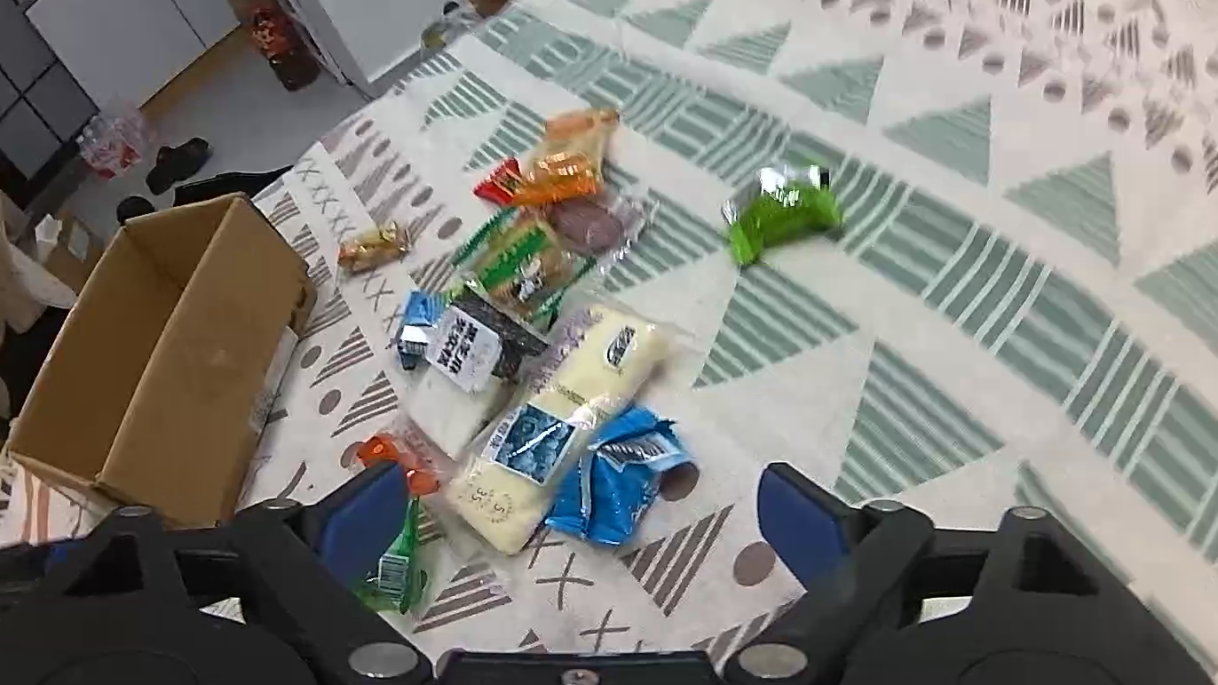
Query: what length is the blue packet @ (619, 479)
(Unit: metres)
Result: around 0.058 metres
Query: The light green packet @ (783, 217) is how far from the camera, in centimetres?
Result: around 30.4 centimetres
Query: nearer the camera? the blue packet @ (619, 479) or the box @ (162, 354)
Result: the blue packet
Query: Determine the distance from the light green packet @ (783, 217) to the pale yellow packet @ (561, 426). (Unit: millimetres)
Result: around 143 millimetres
